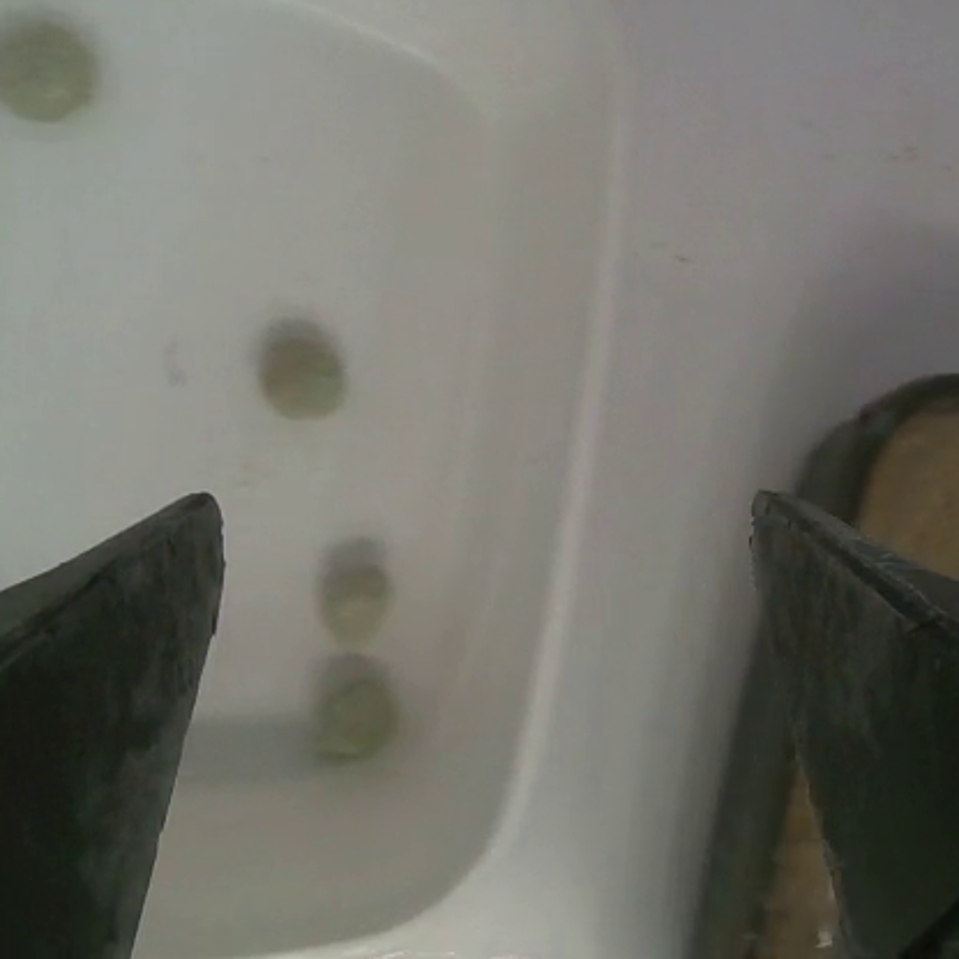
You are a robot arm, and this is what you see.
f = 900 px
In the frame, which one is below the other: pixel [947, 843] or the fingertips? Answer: Pixel [947, 843] appears below the fingertips in the frame.
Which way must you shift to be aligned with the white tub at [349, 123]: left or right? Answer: My answer: left.
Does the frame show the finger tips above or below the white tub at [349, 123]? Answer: In the frame, the finger tips are below the white tub at [349, 123].
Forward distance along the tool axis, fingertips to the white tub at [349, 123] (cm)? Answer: About 23.8 cm, forward only.
